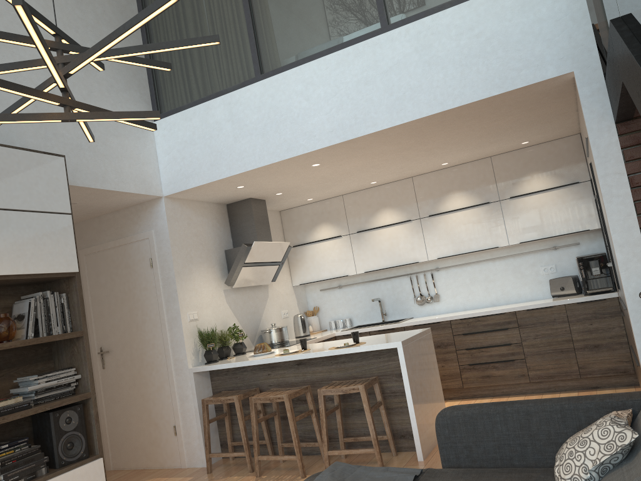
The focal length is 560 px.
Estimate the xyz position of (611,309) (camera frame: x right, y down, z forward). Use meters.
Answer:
(2.64, 0.62, 5.04)

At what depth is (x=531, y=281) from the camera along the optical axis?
5.89m

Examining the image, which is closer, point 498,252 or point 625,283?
point 625,283

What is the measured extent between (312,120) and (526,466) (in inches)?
114

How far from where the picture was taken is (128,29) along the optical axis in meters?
1.65

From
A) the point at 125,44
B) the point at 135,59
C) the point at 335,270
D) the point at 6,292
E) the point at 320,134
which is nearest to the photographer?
the point at 135,59

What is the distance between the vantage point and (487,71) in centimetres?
378

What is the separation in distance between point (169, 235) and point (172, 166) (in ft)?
2.03

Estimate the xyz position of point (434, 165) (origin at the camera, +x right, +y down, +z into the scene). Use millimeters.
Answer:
(1171, -777, 5721)

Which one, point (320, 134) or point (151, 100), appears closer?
point (320, 134)

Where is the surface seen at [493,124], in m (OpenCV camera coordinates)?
(1.41, -0.94, 4.51)

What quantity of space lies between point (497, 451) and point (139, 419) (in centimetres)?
368

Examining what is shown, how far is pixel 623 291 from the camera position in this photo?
345 cm

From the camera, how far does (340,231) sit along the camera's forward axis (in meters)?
6.53

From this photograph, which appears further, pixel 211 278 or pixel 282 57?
pixel 211 278

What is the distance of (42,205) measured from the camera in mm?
3483

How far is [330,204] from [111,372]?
300 centimetres

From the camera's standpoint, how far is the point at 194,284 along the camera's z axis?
5.17 m

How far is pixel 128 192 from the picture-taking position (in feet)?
15.3

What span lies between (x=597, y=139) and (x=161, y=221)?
3562mm

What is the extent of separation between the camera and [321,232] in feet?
21.8

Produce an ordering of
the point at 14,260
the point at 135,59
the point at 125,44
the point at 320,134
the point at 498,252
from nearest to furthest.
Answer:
1. the point at 135,59
2. the point at 14,260
3. the point at 320,134
4. the point at 125,44
5. the point at 498,252

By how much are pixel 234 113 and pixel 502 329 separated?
3.28 m
